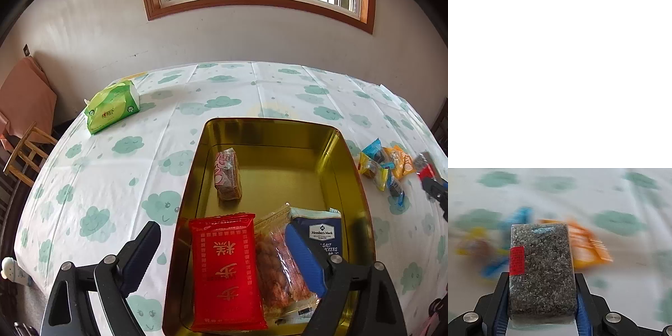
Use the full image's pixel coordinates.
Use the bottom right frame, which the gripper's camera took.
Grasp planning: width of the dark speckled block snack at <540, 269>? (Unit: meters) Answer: Around 0.035 m.
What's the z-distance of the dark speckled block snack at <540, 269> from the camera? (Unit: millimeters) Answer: Around 108 mm.
